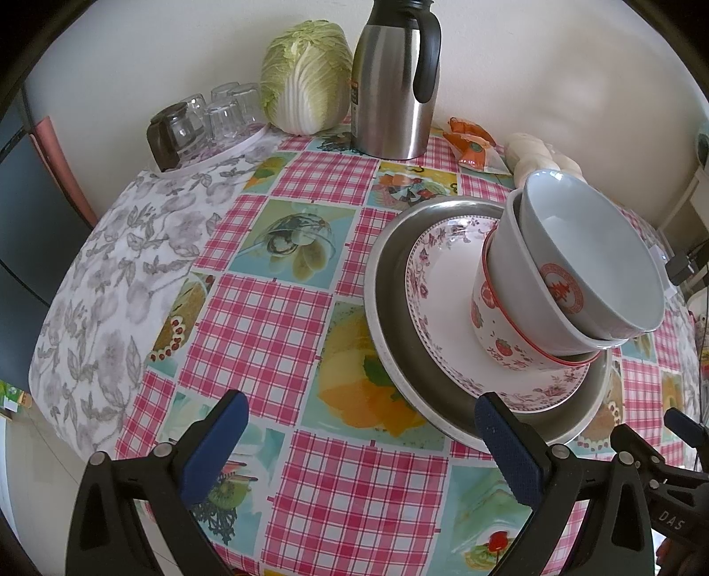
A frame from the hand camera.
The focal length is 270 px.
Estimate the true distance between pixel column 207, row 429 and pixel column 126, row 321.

0.280 m.

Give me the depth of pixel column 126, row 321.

0.235 m.

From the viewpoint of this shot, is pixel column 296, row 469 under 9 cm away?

Nope.

